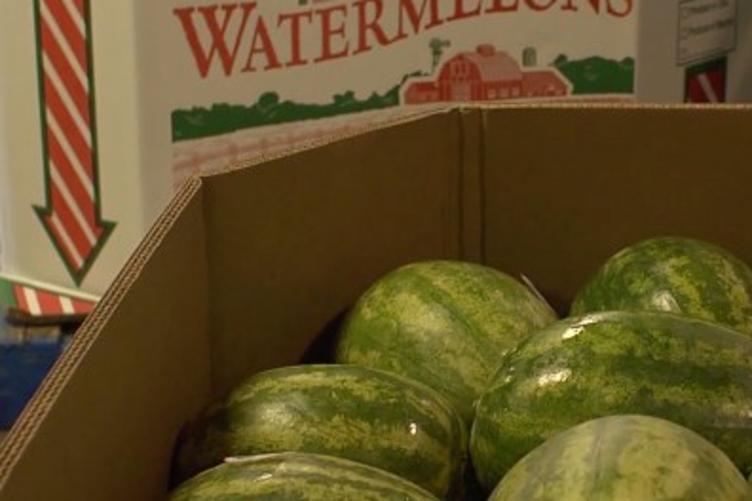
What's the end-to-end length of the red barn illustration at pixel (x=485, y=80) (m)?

Around 0.25 metres

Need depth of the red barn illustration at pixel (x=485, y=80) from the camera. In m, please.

Around 3.63 metres

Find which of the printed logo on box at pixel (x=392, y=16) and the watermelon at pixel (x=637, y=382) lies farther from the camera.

The printed logo on box

